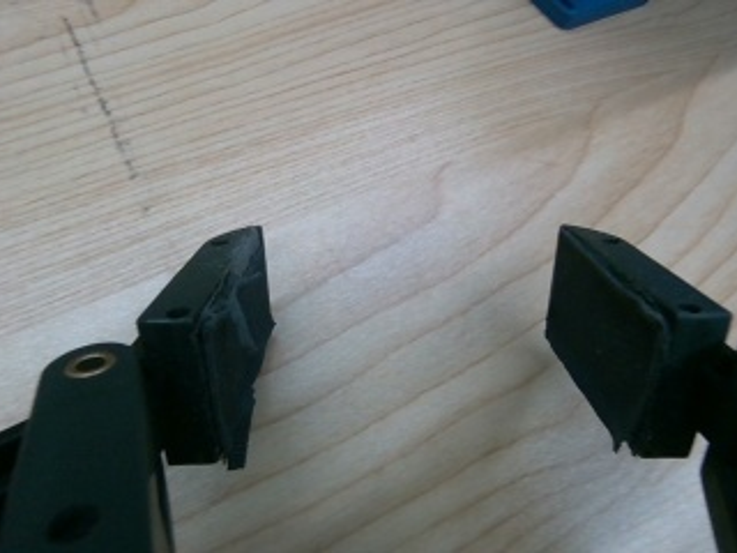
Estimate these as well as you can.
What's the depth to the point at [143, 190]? 12.4 centimeters
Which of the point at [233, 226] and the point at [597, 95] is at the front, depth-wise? The point at [233, 226]
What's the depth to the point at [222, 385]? 7.4 centimeters
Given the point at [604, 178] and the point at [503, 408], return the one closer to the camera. The point at [503, 408]
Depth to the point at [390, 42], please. 15.4 centimeters
